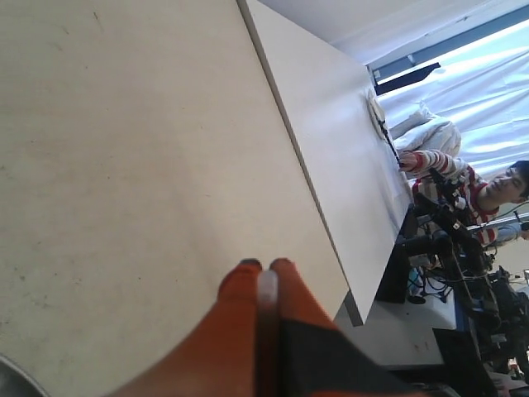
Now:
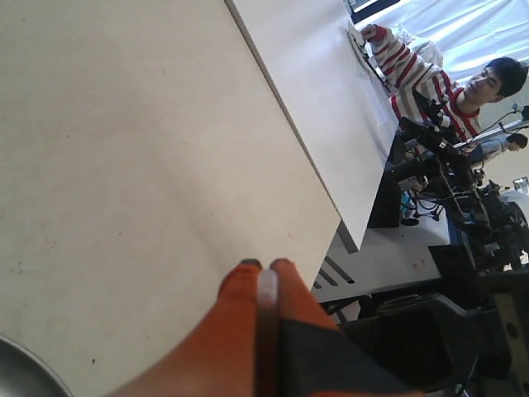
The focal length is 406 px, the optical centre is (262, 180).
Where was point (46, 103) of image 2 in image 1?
[94, 146]
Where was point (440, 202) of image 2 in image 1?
[450, 283]
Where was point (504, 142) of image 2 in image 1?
[519, 231]
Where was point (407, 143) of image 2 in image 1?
[420, 218]
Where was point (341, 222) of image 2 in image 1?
[349, 291]
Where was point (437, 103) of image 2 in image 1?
[453, 183]
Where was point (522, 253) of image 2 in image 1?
[528, 348]
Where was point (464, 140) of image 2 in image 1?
[478, 223]
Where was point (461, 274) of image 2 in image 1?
[465, 362]
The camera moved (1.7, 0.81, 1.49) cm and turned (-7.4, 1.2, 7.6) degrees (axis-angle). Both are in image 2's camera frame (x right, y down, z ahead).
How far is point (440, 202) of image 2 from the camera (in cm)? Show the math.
Match in image 1: (450, 283)
Lens distortion: small
Without the rotation = (450, 283) rotated by (7.4, -1.2, -7.6) degrees = (444, 204)
Parallax in x = 444 - 440 = 4 px, too small to triangulate
Estimated depth ≈ 140.7 cm
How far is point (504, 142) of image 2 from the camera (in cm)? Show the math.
Match in image 1: (519, 231)
Lens distortion: small
Without the rotation = (519, 231) rotated by (7.4, -1.2, -7.6) degrees = (508, 145)
Parallax in x = 508 - 504 = 4 px, too small to triangulate
Estimated depth ≈ 162.3 cm
